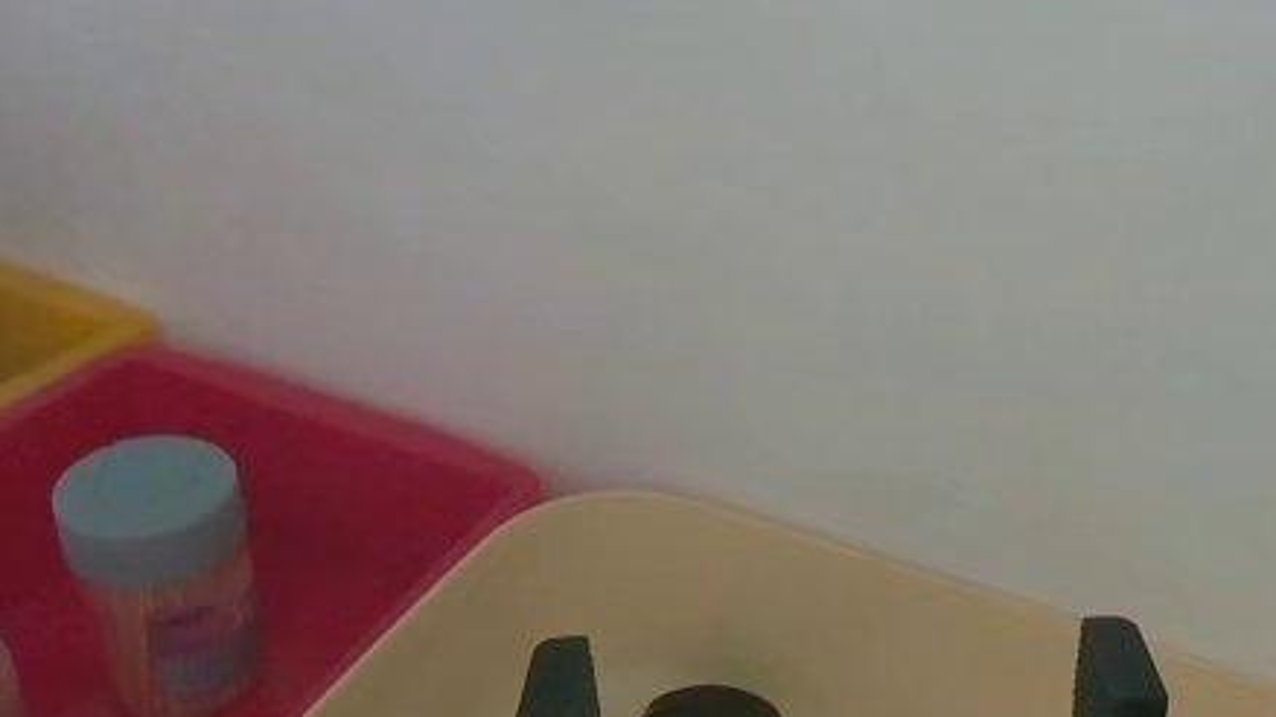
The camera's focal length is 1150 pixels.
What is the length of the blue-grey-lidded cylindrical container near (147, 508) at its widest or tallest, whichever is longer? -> close to 8.9 centimeters
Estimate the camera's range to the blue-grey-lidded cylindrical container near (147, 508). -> Somewhere near 32.9 centimeters.
